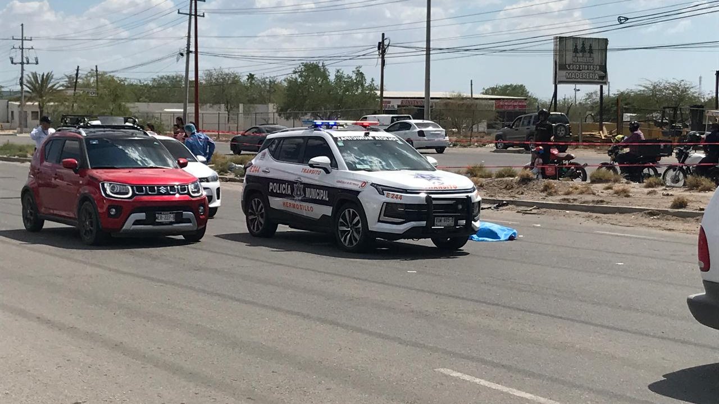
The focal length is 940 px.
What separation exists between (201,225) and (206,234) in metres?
1.52

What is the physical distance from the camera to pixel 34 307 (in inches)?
352

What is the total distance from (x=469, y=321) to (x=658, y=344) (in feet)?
5.42

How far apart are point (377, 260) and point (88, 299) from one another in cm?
425

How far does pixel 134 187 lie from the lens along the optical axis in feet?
43.3

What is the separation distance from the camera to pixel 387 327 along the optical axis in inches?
323

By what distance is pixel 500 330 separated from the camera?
26.7 ft

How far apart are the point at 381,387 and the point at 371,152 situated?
7.58 meters

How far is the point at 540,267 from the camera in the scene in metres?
11.9

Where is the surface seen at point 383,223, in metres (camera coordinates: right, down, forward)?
(0.32, 0.28, 12.47)

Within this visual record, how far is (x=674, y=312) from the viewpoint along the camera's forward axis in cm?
899

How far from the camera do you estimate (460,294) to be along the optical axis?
9.86 metres

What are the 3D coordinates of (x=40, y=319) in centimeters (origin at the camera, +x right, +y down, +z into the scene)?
(-285, 105, 841)

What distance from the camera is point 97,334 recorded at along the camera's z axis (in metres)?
7.81

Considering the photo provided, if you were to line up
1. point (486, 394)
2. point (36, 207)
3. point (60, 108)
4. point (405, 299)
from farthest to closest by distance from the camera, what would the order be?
point (60, 108) > point (36, 207) > point (405, 299) > point (486, 394)

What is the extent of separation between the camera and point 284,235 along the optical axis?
15.4m

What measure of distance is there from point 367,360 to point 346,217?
6.12 m

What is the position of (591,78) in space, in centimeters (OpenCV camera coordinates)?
(1454, -775, 5891)

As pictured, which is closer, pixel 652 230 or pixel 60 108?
pixel 652 230

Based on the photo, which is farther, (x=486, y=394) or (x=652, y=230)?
(x=652, y=230)

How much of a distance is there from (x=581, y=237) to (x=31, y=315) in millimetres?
9470

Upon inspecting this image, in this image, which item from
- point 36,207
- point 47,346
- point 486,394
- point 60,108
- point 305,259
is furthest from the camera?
point 60,108
